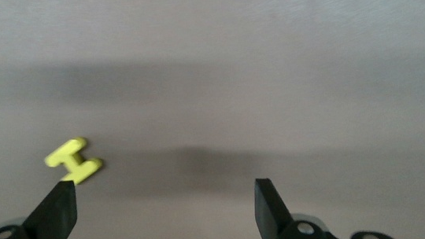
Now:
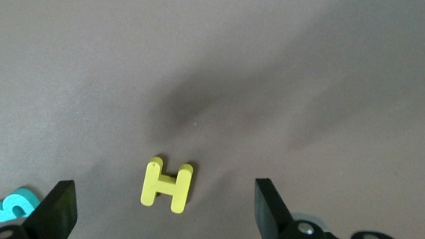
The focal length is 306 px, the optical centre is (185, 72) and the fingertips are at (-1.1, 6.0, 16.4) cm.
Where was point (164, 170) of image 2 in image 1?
[81, 150]
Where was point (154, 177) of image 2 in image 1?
[68, 151]
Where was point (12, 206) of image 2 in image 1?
out of view
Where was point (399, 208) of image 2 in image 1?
out of view
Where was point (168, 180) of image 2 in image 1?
[77, 159]
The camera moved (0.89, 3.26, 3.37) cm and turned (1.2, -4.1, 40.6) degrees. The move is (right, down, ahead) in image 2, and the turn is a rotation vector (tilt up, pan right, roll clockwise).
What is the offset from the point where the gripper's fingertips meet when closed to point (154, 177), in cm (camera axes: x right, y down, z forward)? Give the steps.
Match in image 1: (68, 151)
Lens distortion: small
Without the rotation = (68, 151) rotated by (-1.2, 4.1, -40.6) degrees = (170, 205)
Disparity in y = 205 - 177 = 28 px
Pixels from centre = 205 - 72 = 133 px
Depth = (focal length * move down - pixels from centre * move ahead) / disparity = (306 * 3.26 - 133 * 3.37) / 28 = (997.56 - 448.21) / 28 = 549.35 / 28 = 19.6 cm
Right of the camera = (x - centre x) * depth / focal length = (154 - 185) * 19.6 / 306 = -2.0 cm
Down from the camera = (y - centre y) * depth / focal length = (177 - 72) * 19.6 / 306 = 6.7 cm
Offset = (right, down, depth) - fingertips = (-2.0, 6.7, 19.6) - (-1.1, 6.0, 16.4) = (-0.9, 0.7, 3.2) cm
Between the fingers? no
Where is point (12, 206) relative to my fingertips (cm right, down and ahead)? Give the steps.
Match in image 1: out of view, so can't triangulate
Estimated depth ≈ 20.7 cm
Right of the camera ≈ -11.9 cm
Down from the camera ≈ 9.2 cm
Offset = (right, down, depth) - fingertips = (-11.9, 9.2, 20.7) - (-1.1, 6.0, 16.4) = (-10.8, 3.2, 4.3) cm
Between the fingers? no
